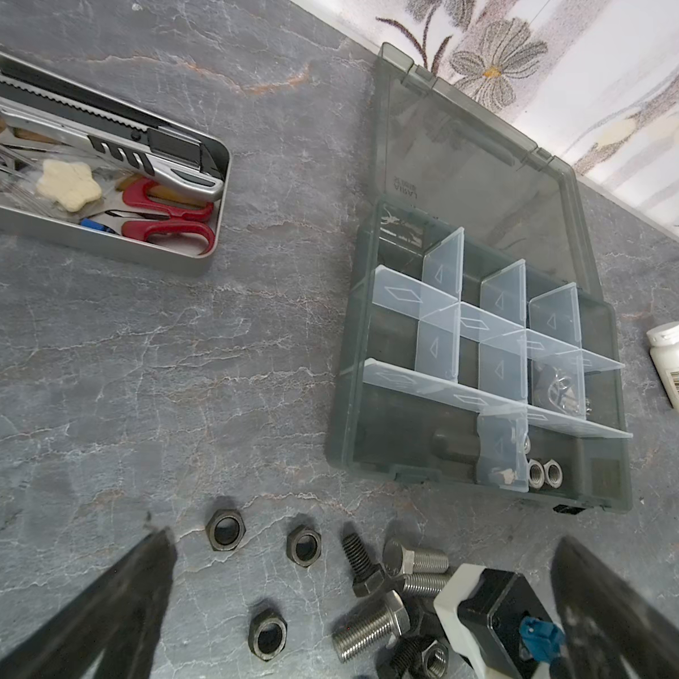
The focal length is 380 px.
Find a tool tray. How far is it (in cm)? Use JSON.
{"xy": [482, 326], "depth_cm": 32.9}
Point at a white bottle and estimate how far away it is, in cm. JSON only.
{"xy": [675, 352], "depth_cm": 47.9}
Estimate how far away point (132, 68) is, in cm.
27.4
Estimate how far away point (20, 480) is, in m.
0.198
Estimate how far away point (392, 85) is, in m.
0.389
